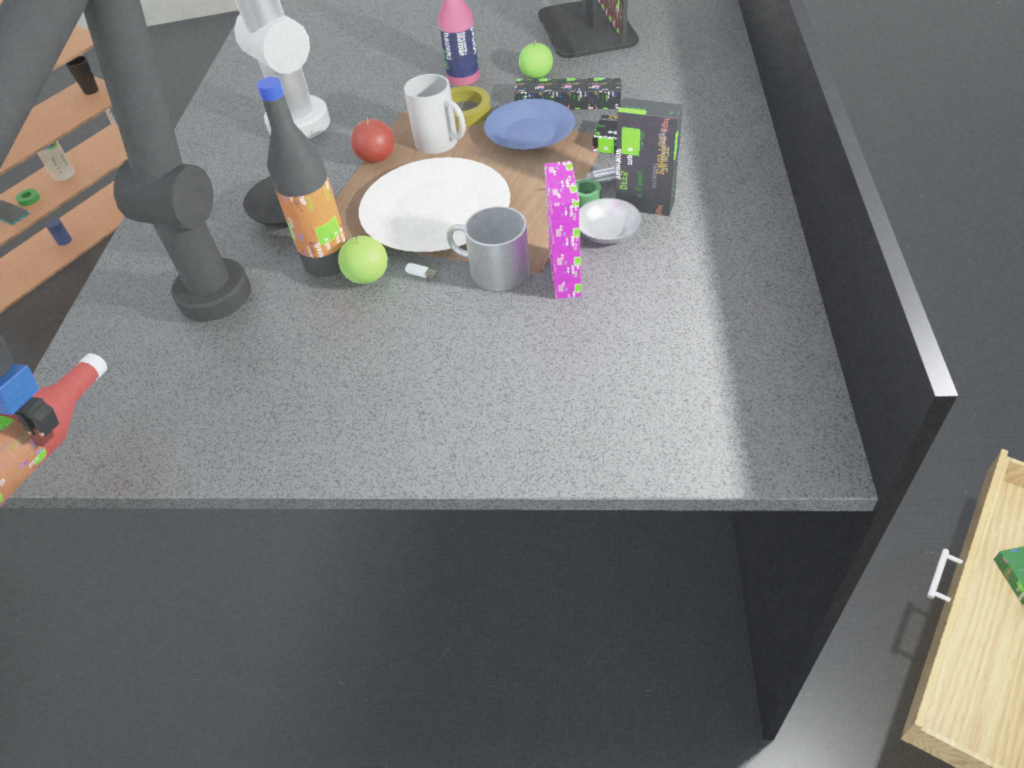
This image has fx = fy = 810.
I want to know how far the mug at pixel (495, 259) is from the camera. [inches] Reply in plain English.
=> Depth: 45.0 in.
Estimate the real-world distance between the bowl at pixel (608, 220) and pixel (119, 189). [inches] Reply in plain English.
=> Straight line: 27.5 in.
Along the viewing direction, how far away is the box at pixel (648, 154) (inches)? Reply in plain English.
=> Somewhere near 47.2 in.
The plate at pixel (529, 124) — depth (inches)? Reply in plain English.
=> I'd estimate 57.5 in.
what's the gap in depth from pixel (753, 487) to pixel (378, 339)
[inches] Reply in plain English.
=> Around 8.1 in deeper.
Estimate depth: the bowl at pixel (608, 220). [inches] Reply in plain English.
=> 50.0 in.
